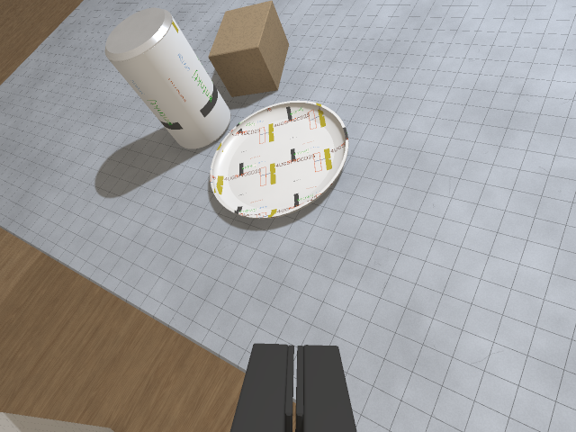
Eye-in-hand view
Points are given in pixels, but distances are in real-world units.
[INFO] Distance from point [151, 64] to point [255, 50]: 10.4 centimetres
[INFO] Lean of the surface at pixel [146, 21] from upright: 90 degrees
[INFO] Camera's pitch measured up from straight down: 37 degrees
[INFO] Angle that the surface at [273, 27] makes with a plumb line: 0 degrees
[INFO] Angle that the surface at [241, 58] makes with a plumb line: 0 degrees
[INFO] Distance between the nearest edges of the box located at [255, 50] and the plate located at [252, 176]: 3.3 centimetres
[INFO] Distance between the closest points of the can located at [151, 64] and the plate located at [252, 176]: 1.5 centimetres
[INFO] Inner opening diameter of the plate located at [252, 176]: 12.9 centimetres
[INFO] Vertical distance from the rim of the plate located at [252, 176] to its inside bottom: 0.9 centimetres
